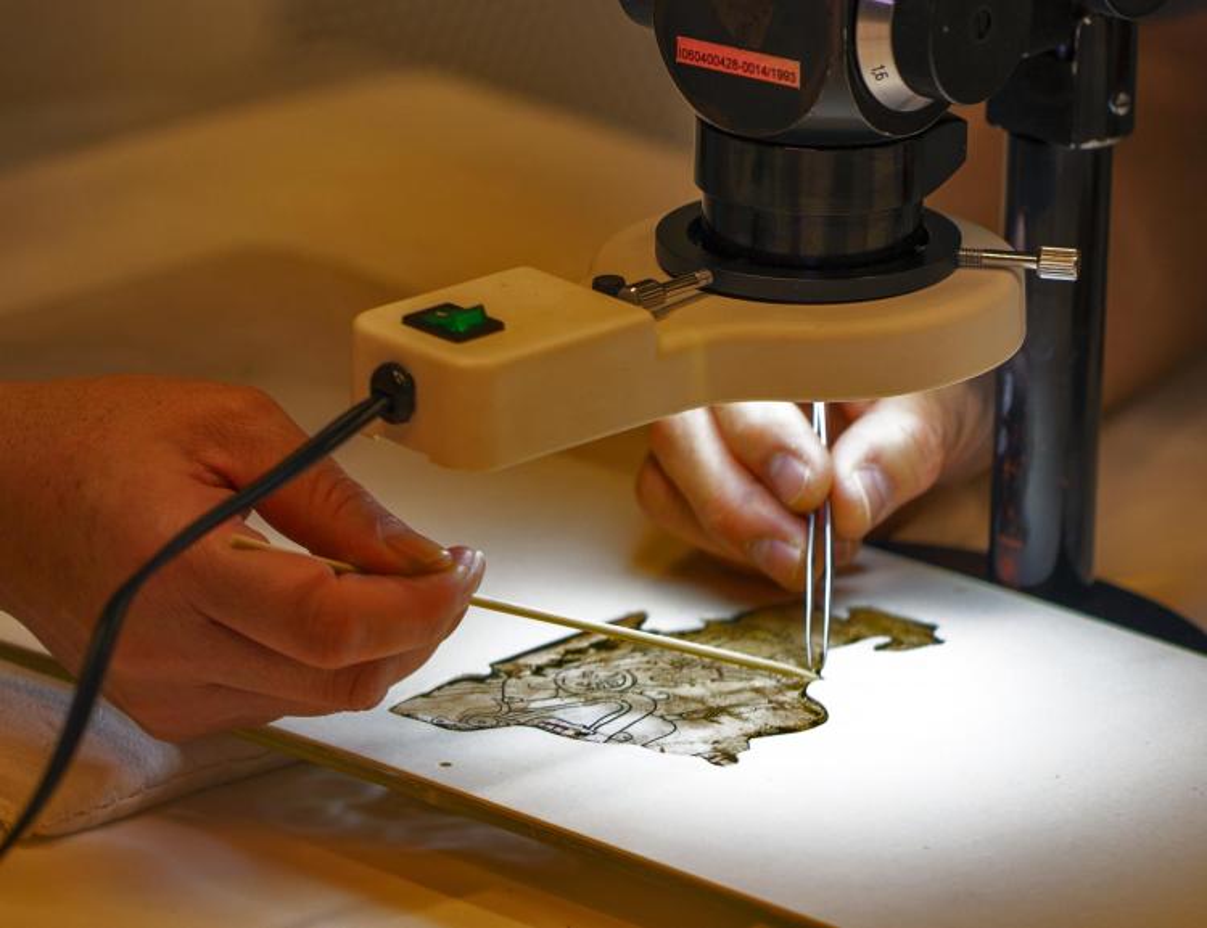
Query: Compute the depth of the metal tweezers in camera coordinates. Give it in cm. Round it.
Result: 79
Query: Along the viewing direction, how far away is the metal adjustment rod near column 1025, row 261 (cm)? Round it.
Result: 70
